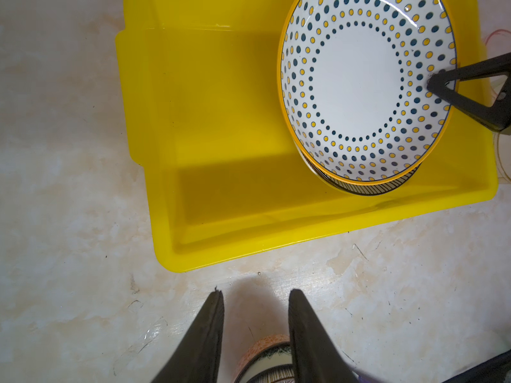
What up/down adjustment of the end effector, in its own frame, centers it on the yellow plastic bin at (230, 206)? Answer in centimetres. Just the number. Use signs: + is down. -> +5.2
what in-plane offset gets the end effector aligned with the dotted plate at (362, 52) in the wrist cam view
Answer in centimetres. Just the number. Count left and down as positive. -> -13.0, -10.3
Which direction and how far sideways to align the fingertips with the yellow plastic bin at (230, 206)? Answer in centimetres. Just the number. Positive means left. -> +2.5
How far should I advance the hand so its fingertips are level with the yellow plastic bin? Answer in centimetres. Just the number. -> 16.0
